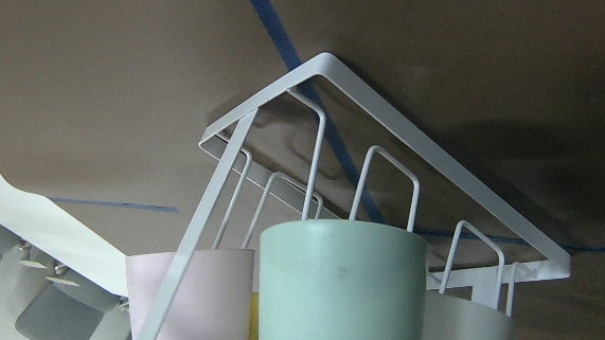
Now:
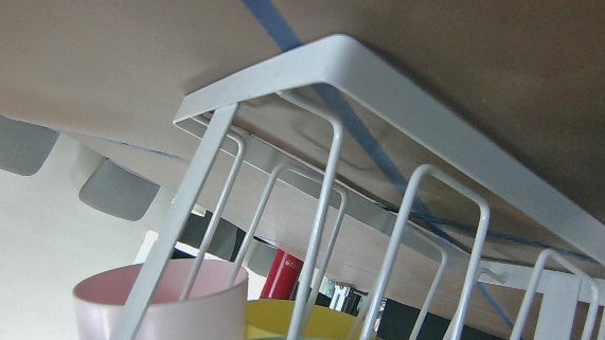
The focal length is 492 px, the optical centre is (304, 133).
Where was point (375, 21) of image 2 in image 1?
[344, 41]
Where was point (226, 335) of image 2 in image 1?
[242, 283]
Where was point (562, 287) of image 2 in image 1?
[484, 277]
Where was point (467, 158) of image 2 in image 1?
[399, 129]
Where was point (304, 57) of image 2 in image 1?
[304, 68]
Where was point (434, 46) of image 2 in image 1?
[375, 54]
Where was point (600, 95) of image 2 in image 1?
[459, 75]
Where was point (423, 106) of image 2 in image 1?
[372, 96]
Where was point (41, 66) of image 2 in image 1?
[89, 116]
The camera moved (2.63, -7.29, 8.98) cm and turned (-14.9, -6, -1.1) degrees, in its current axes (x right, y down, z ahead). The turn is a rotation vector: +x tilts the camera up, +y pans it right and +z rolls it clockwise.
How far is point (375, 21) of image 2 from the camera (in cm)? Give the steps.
Same point in image 1: (344, 41)
Lens distortion: small
Without the rotation = (344, 41) rotated by (14.9, 6, 1.1) degrees = (406, -103)
Shift in y = -103 - 21 = -124 px
Pixels from centre = -103 - 133 = -236 px
Depth = (focal length * move down - pixels from centre * move ahead) / shift = (492 * (-7.29) - (-236) * 8.98) / (-124) = (-3586.68 - (-2119.28)) / (-124) = -1467.4 / (-124) = 11.8 cm
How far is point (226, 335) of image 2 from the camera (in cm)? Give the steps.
Same point in image 1: (242, 283)
Lens distortion: small
Without the rotation = (242, 283) rotated by (14.9, 6, 1.1) degrees = (294, 149)
Shift in y = 149 - 335 = -186 px
Pixels from centre = 149 - 133 = 16 px
Depth = (focal length * move down - pixels from centre * move ahead) / shift = (492 * (-7.29) - 16 * 8.98) / (-186) = (-3586.68 - 143.68) / (-186) = -3730.36 / (-186) = 20.1 cm
